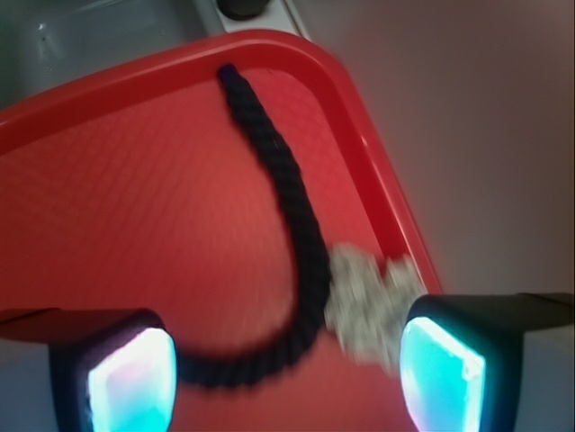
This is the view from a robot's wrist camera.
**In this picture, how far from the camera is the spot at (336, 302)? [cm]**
Depth: 18.8 centimeters.

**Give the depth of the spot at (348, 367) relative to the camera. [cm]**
Looks like 19.0 centimeters.

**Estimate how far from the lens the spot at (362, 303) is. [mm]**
The spot at (362, 303) sits about 187 millimeters away.

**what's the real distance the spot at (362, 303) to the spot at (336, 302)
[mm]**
roughly 17 millimeters

